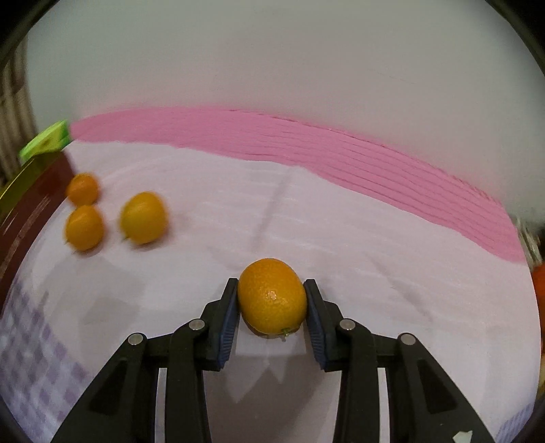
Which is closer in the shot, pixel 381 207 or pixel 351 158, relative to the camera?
pixel 381 207

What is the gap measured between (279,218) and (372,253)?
0.08 m

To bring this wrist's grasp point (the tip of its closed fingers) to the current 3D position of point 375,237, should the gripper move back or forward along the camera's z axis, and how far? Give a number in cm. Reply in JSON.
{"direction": "forward", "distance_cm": 2.8}

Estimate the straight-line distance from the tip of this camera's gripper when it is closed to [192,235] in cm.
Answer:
6.7

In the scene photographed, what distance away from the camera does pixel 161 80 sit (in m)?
0.29

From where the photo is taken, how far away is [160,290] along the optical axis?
113mm

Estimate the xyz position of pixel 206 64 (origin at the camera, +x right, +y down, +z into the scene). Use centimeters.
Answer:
(-11.1, -28.5, 26.3)

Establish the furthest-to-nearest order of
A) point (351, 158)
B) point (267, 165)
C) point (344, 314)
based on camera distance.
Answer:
point (351, 158) → point (267, 165) → point (344, 314)

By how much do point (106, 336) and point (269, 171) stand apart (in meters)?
0.19

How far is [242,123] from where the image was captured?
27.4 cm

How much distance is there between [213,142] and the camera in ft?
0.77

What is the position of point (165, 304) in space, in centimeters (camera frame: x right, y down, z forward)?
(-6.2, 4.3, 10.8)

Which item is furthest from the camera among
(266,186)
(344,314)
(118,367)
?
(266,186)

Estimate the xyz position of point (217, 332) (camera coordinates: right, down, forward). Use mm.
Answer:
(-21, 39, 73)

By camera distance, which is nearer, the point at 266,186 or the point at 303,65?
the point at 266,186

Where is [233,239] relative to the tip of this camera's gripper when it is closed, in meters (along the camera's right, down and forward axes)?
(-0.027, -0.031, 0.014)

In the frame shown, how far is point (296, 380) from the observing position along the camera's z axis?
8.8 centimetres

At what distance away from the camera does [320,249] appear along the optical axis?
0.468 feet

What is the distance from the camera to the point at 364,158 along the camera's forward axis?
239mm

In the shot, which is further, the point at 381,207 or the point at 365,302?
the point at 381,207

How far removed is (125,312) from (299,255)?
120 mm

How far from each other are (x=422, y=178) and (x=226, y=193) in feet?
0.87

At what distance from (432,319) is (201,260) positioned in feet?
0.56

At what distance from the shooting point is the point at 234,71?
0.875 ft

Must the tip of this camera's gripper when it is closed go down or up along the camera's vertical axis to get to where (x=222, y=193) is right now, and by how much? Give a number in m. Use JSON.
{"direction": "up", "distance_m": 0.069}

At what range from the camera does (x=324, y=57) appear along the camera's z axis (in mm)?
222

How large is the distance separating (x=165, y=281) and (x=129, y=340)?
5.8 centimetres
